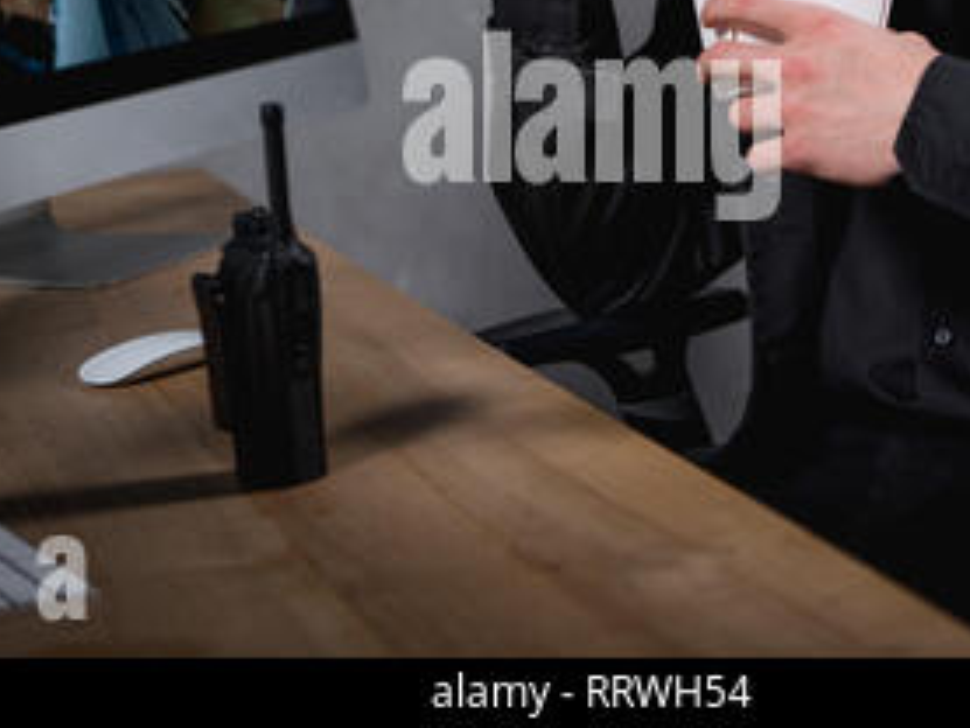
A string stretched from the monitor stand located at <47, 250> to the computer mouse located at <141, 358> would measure 0.27m.
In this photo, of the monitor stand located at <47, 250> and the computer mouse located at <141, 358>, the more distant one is the monitor stand.
